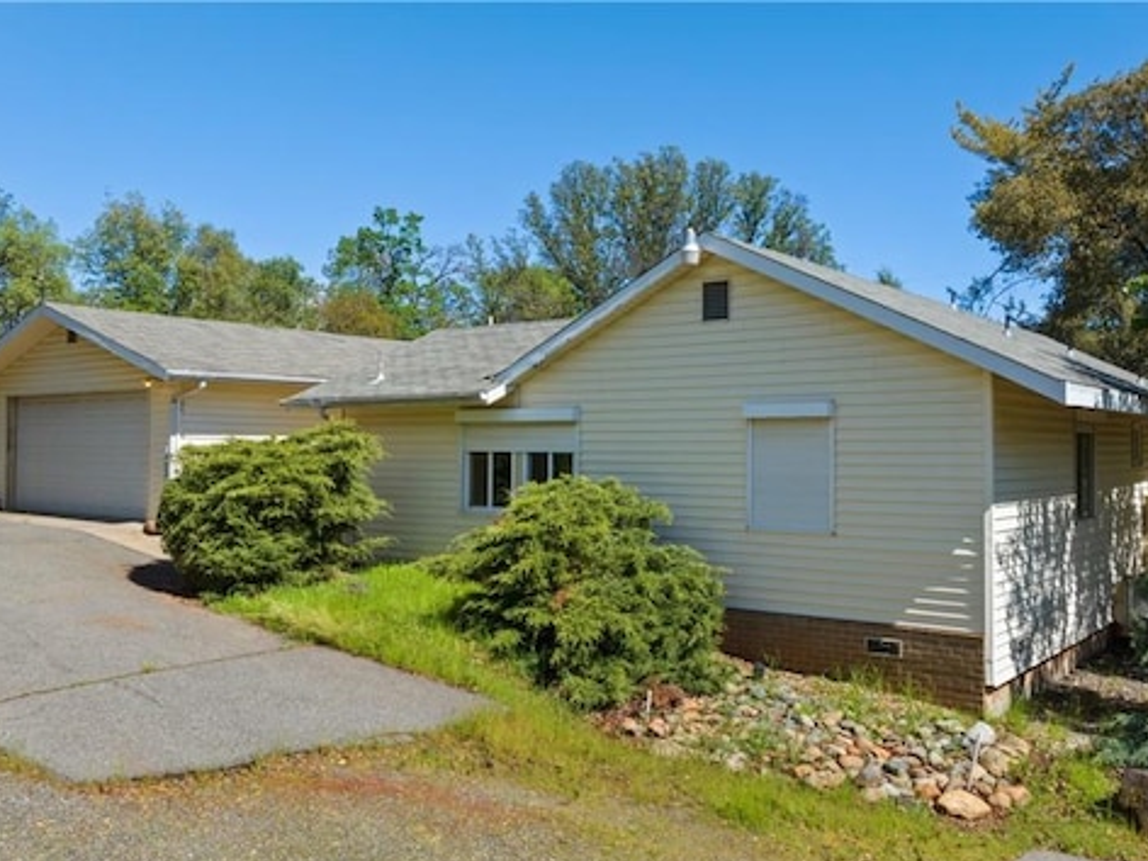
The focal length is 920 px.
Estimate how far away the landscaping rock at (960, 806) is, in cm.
628.9
